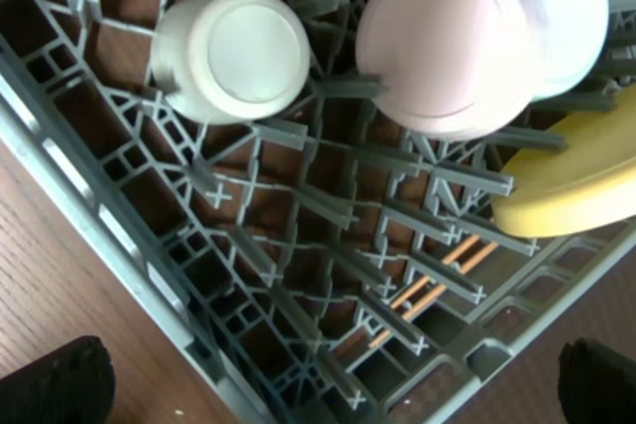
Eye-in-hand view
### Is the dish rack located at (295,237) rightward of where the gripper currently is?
no

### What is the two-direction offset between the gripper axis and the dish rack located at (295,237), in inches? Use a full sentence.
The in-plane displacement from the gripper axis to the dish rack located at (295,237) amounts to 1.0 in left and 4.6 in down.

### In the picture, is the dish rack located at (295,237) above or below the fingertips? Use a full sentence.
In the picture, the dish rack located at (295,237) is above the fingertips.

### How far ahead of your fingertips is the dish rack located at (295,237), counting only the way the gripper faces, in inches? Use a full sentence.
In the pointing direction, the distance still to close between the jaws and the dish rack located at (295,237) is 9.4 in.

